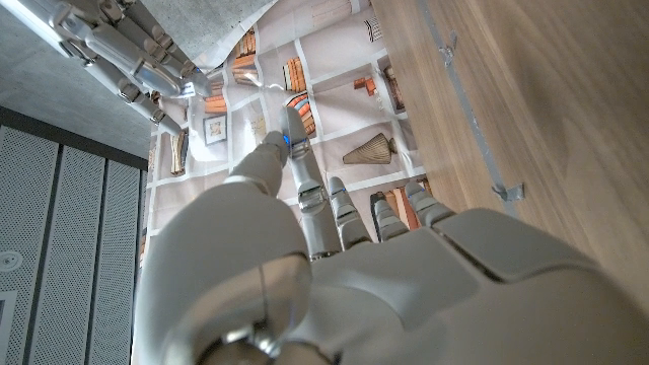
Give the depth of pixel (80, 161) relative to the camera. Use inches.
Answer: Estimated at 47.5 inches.
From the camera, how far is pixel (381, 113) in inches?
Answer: Estimated at 23.8 inches.
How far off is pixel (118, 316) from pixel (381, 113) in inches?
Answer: Estimated: 60.1 inches.
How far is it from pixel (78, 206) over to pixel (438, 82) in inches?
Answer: I get 64.1 inches.
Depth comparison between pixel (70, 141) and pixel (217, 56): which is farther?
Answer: Pixel (70, 141) is deeper.
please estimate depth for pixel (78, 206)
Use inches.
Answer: Somewhere near 45.0 inches.
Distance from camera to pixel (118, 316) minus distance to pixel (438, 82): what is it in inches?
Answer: Roughly 32.4 inches farther from the camera.
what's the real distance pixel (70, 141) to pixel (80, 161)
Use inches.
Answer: Close to 4.1 inches.
